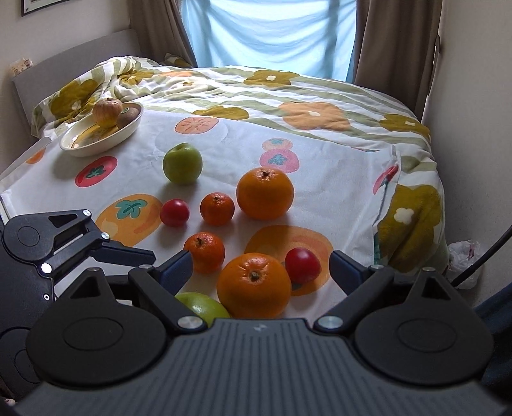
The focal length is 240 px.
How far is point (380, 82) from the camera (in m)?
1.19
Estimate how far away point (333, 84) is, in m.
1.09
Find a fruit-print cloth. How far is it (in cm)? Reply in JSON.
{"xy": [320, 198], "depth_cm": 28.9}
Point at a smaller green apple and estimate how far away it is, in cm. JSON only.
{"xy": [182, 163], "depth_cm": 27.9}
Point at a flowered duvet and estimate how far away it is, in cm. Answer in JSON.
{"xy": [320, 96], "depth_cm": 100.2}
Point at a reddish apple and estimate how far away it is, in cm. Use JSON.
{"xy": [107, 112], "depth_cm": 40.0}
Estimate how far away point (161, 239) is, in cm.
24.3
